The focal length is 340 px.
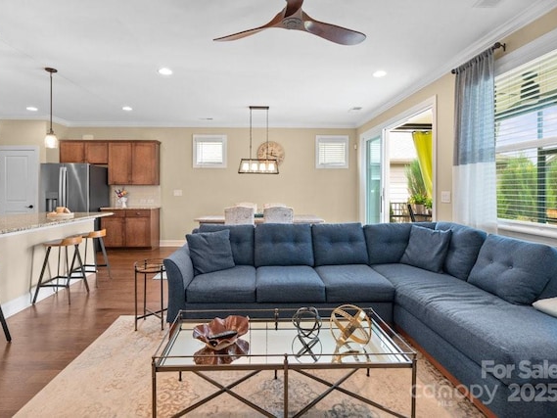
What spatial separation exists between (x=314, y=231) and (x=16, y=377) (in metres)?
2.65

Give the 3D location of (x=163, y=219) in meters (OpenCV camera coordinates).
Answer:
(-2.53, 0.24, 7.41)

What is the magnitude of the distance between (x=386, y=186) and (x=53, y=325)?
530 cm

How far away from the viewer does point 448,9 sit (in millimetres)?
2889

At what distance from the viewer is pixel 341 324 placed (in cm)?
193

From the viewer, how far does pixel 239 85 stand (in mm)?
4853

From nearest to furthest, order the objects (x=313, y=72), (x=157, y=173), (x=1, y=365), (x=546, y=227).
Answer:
(x=1, y=365)
(x=546, y=227)
(x=313, y=72)
(x=157, y=173)

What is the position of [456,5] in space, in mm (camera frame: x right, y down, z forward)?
(1468, -1680, 2833)

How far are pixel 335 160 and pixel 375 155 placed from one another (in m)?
1.13

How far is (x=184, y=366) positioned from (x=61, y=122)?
7330 millimetres

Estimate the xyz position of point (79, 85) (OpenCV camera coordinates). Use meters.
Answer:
(-2.87, -1.78, 4.80)

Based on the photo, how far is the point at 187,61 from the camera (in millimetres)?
3934

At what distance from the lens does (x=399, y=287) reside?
2763 millimetres

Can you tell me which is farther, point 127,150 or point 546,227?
point 127,150

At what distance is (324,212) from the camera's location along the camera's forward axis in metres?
7.63

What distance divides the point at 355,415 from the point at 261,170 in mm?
4627

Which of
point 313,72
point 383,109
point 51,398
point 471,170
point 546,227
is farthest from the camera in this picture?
point 383,109

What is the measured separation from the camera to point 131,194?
7.34 meters

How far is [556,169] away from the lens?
2.83m

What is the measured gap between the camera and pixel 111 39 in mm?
3345

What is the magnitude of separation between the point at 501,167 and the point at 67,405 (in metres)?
4.04

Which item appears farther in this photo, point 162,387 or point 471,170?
point 471,170

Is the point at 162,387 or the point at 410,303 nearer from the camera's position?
the point at 162,387
